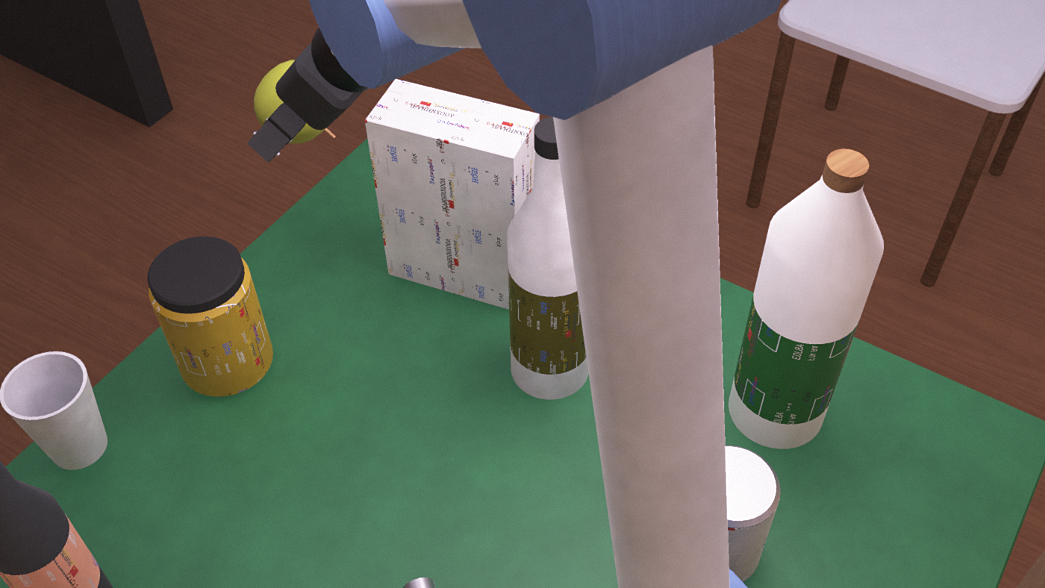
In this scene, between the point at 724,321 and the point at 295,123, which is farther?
the point at 724,321

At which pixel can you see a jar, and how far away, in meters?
[210, 316], 0.945 meters

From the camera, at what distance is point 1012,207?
2.25 m

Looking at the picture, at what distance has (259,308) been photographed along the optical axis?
3.305 ft

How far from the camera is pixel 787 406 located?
3.086ft

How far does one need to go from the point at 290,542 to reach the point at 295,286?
0.29 m

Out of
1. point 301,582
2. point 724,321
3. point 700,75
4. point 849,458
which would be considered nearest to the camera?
point 700,75

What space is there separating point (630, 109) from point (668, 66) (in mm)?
23

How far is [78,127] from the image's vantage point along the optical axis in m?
2.44

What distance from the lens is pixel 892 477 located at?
0.97 metres

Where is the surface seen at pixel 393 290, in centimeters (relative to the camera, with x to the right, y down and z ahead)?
(-13.3, -0.3, 112.0)

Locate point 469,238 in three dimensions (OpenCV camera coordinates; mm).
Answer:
(-51, -53, 1042)

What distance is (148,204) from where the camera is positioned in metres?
2.28

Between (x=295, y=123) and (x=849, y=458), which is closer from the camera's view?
(x=295, y=123)

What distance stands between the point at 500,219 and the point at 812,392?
12.54 inches

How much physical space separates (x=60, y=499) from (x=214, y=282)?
24.0cm

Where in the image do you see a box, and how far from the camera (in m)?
(449,186), 0.999 m

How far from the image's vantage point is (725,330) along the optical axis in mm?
1081

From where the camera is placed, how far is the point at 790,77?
8.307 ft
